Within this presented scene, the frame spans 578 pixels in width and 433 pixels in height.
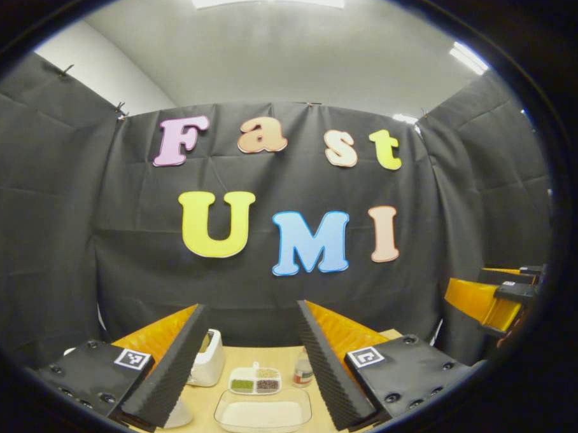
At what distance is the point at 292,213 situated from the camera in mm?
938

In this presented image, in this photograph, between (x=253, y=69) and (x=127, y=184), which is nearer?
(x=127, y=184)

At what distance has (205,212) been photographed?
88.0 centimetres

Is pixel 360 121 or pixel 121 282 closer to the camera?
pixel 121 282

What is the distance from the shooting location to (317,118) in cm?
104.0

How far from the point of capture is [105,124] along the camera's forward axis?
2.389 ft

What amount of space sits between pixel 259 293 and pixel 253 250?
23.3 centimetres

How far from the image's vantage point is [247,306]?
0.862m

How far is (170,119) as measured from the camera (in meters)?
0.904

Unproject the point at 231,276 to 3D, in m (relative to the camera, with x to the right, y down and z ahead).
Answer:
(-0.255, 0.313, 0.866)

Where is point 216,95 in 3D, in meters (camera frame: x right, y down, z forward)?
(-0.849, -1.824, 2.093)

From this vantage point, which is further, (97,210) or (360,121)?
(360,121)

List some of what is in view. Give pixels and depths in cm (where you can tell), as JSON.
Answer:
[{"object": "bottle", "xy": [303, 370]}, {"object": "white holder", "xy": [211, 360], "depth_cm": 43.5}, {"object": "wooden table", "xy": [209, 399]}]

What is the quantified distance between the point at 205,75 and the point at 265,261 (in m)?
2.420

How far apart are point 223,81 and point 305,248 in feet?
7.841

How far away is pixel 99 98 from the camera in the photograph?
600mm

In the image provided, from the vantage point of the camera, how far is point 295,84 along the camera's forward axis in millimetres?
2035

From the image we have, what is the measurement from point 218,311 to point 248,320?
0.158 meters
